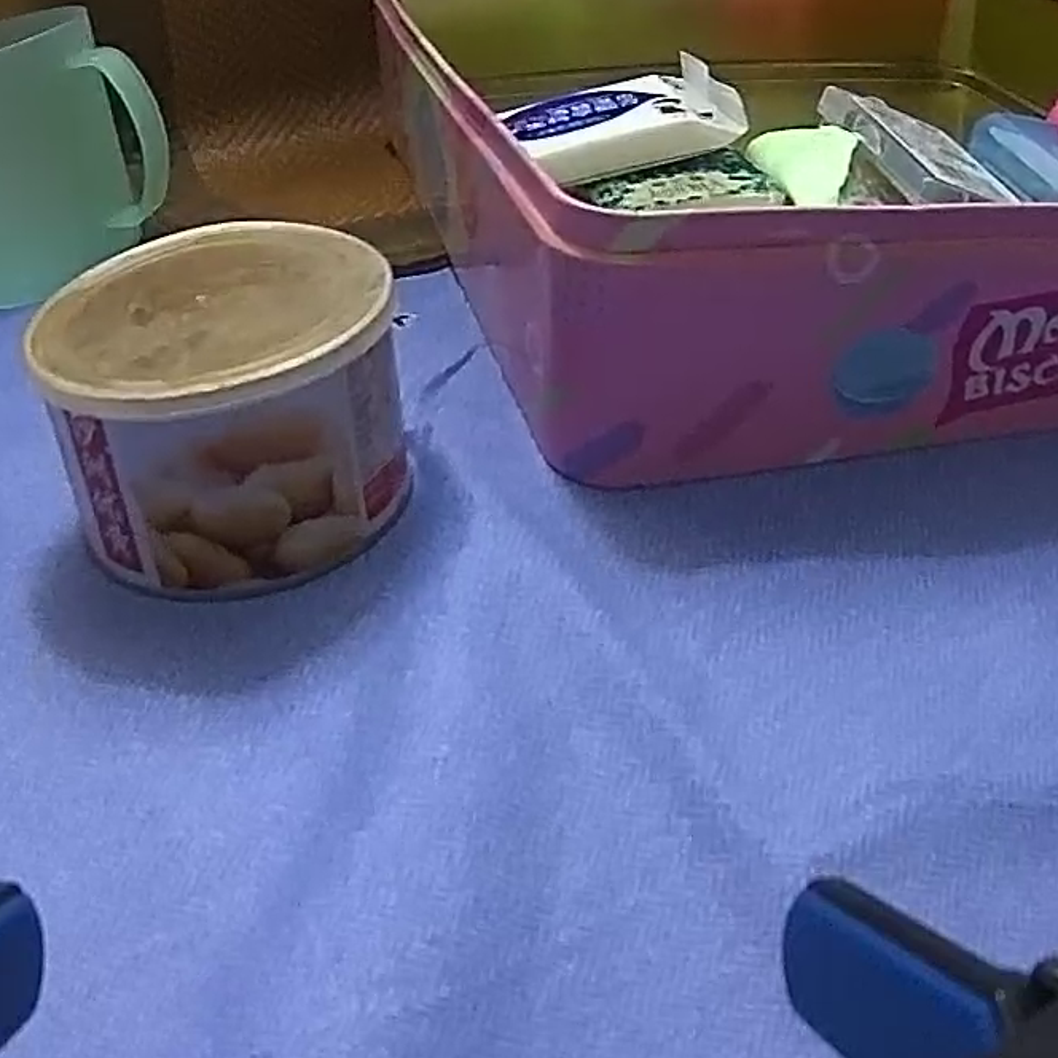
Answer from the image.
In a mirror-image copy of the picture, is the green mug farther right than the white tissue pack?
yes
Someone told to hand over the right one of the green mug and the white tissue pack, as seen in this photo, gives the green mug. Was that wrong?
yes
